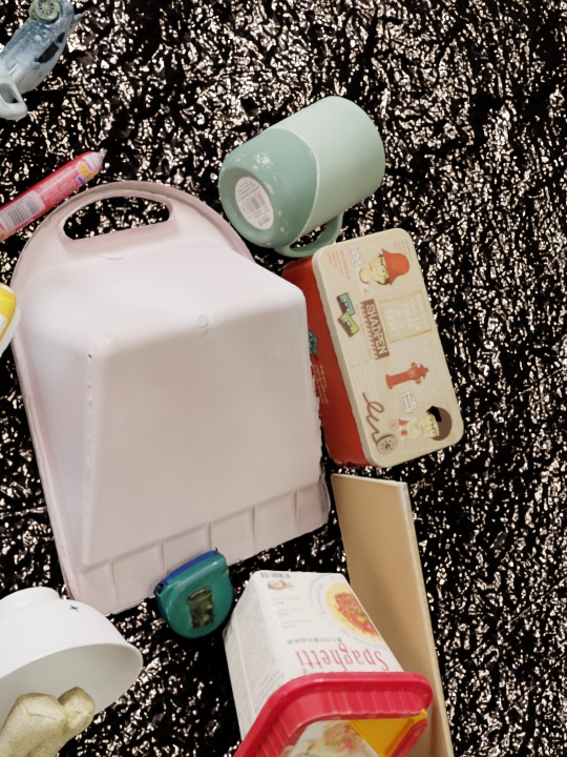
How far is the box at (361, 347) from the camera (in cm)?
73.9
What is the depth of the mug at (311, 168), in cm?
73.5
